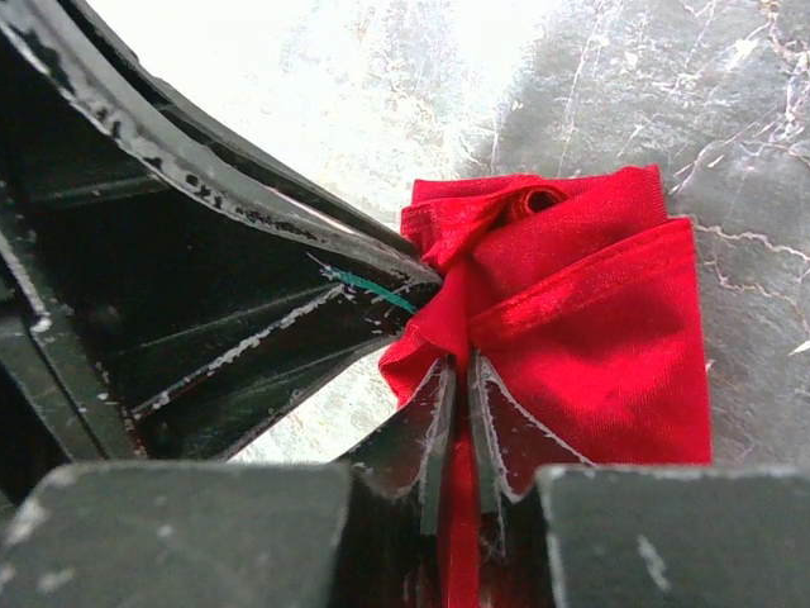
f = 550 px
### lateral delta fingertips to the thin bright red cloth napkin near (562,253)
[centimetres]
right 2.4

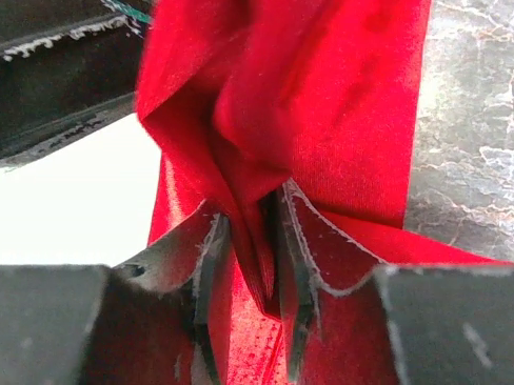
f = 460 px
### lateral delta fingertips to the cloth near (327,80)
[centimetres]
right 2.2

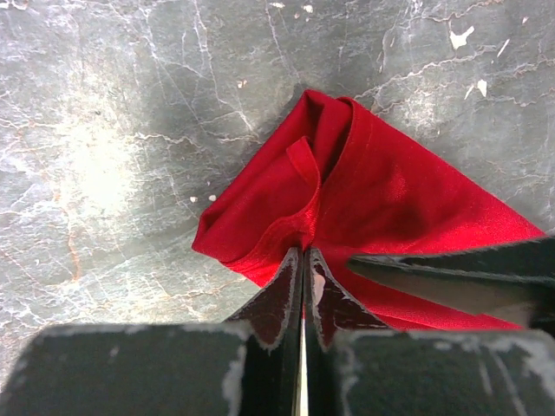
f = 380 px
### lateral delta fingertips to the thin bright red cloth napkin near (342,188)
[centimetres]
right 1.6

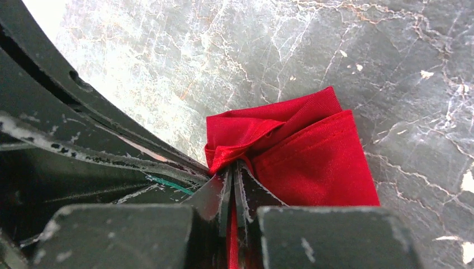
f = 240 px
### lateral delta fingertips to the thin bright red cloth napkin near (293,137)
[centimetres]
right 3.0

